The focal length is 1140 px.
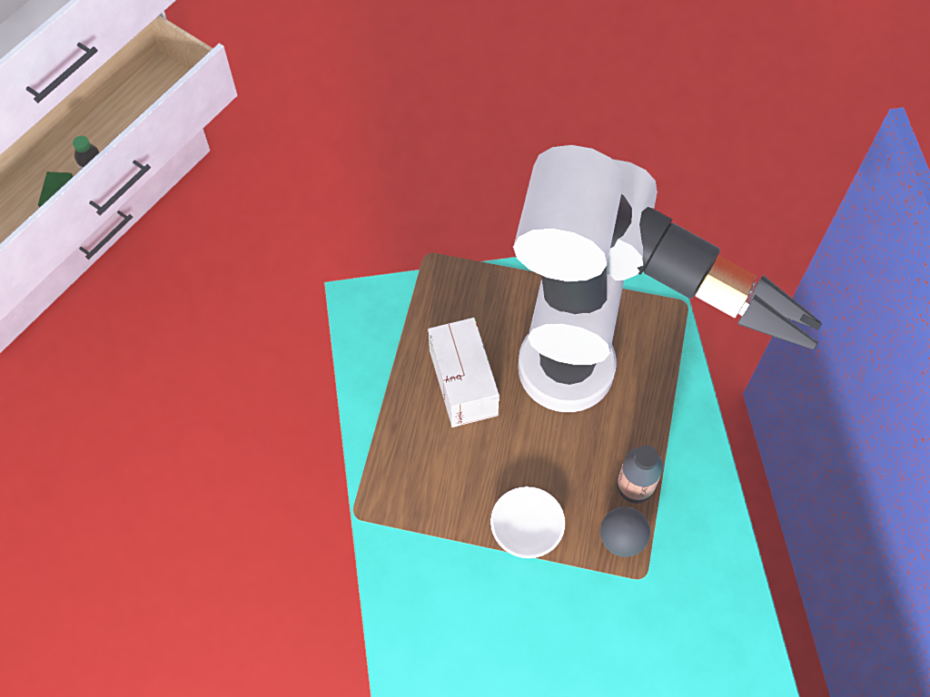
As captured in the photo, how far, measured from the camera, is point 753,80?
2.83 m

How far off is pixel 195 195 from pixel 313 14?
609 millimetres

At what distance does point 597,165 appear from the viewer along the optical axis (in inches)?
51.09

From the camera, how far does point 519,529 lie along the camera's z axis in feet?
5.14

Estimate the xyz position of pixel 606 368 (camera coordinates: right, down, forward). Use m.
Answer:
(0.203, 0.029, 1.642)

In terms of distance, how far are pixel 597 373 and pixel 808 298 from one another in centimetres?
55.3

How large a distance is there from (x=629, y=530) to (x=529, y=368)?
0.926 feet

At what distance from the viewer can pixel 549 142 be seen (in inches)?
107.97

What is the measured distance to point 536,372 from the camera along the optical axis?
164.0 cm

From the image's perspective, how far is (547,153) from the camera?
132.1 centimetres

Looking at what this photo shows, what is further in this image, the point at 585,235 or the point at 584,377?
the point at 584,377

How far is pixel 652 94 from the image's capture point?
2806 mm

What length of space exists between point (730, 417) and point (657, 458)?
0.97 metres

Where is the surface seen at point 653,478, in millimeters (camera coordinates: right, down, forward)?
(250, 173, 1516)

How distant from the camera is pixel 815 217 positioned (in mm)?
2644

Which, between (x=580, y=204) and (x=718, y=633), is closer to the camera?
(x=580, y=204)

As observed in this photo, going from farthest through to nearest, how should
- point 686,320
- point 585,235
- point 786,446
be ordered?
point 786,446, point 686,320, point 585,235
